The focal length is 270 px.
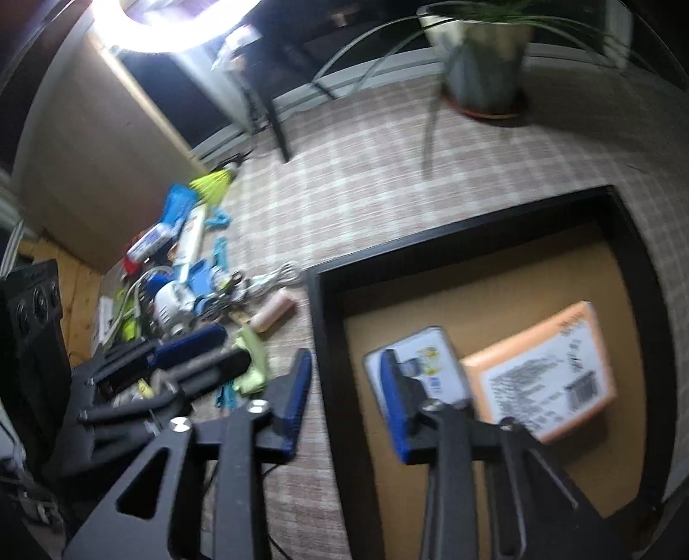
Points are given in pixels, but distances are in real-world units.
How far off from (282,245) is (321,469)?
25.1 centimetres

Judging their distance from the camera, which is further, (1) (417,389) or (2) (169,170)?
(2) (169,170)

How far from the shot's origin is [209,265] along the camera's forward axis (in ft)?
1.08

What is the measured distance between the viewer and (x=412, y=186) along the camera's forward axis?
0.879 ft

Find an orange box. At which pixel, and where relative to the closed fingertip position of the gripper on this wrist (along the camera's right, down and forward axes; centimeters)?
(547,370), offset (13.5, 2.0, 0.2)

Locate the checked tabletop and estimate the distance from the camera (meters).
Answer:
(366, 172), 0.295 meters

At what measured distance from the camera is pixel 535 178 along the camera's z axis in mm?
217

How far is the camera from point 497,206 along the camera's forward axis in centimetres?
22.7

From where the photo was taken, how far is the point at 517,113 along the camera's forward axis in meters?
0.23

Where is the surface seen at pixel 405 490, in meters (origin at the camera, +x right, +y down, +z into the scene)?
(0.056, 0.184, 0.181)

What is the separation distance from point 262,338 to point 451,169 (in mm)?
280

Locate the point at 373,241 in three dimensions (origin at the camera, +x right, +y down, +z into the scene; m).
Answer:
(0.030, -0.044, 0.266)

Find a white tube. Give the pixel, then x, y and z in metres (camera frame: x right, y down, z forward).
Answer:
(189, 241), at (-0.232, -0.067, 0.349)

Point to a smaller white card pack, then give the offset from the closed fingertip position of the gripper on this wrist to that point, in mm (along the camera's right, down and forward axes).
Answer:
(424, 357), offset (60, 18, 59)

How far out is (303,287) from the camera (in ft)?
0.91

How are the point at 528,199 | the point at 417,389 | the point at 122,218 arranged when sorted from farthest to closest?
the point at 122,218, the point at 528,199, the point at 417,389

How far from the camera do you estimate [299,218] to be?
1.016 feet

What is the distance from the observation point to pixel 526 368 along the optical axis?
0.456 feet

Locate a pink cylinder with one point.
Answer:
(273, 314)

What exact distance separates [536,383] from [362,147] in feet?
1.05

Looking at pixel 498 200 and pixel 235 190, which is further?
pixel 235 190

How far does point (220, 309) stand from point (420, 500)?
0.30 m

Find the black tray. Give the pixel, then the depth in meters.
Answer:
[321, 310], 0.212 meters
